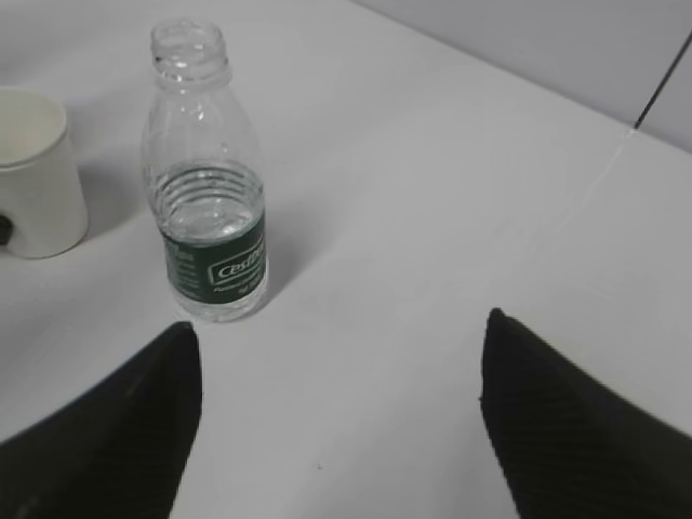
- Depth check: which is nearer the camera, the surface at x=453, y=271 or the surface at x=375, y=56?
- the surface at x=453, y=271
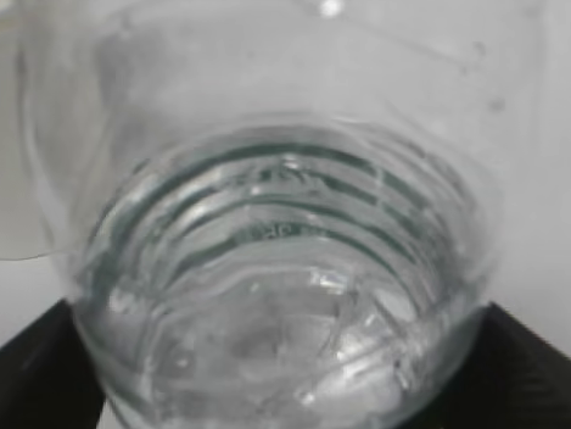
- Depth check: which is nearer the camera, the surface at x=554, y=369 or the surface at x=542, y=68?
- the surface at x=554, y=369
